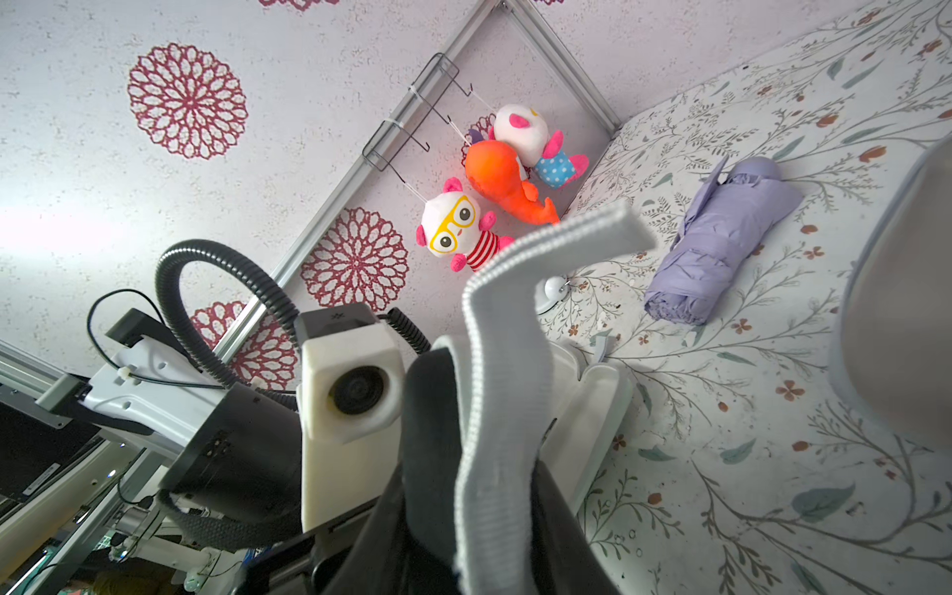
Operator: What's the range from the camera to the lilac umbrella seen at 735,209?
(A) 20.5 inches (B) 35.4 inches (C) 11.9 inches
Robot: C
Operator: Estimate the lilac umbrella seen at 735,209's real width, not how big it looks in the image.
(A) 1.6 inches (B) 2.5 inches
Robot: B
